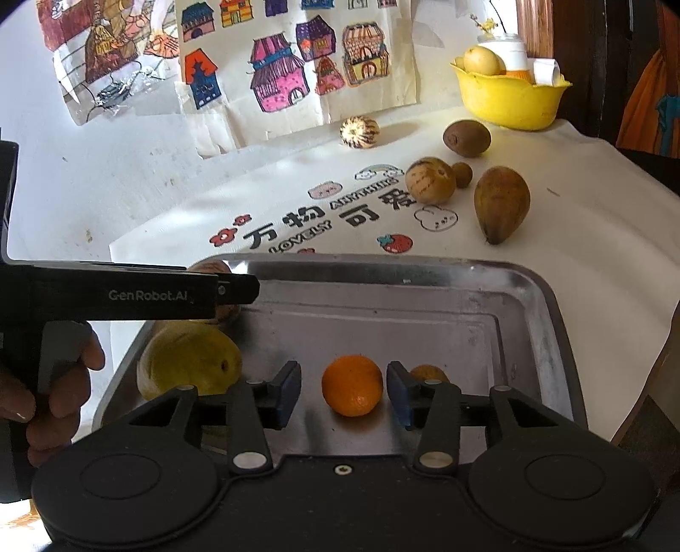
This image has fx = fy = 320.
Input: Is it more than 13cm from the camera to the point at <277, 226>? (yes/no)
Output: yes
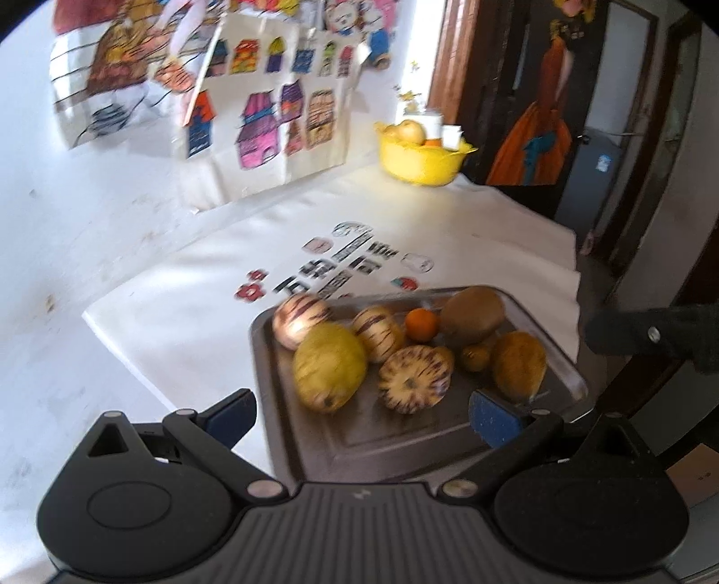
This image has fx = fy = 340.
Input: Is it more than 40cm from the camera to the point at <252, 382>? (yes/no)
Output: no
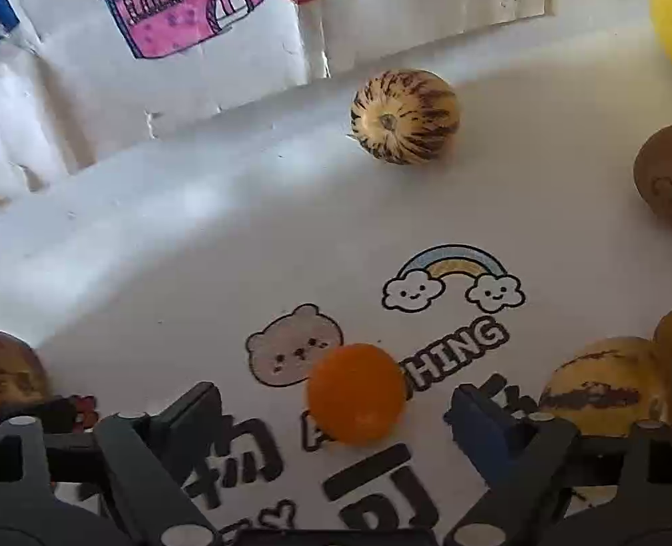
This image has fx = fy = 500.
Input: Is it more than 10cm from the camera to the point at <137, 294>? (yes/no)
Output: yes
